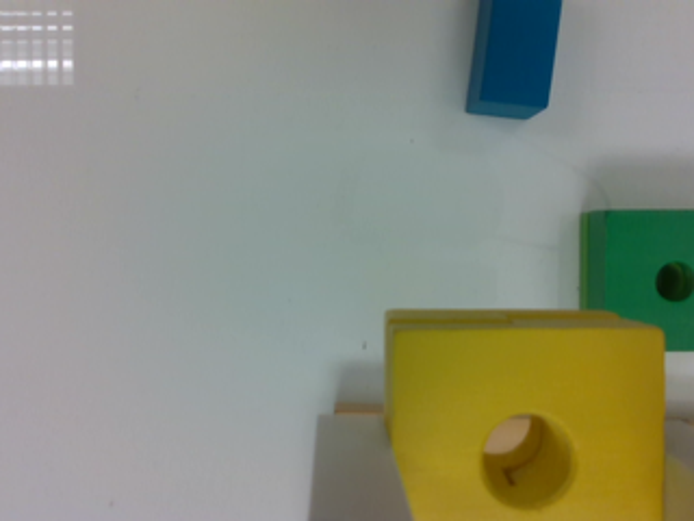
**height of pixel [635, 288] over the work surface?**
It's 2.7 cm up.

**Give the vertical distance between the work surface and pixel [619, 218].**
Its height is 2.7 cm.

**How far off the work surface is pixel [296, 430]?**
It's 0.0 cm up.

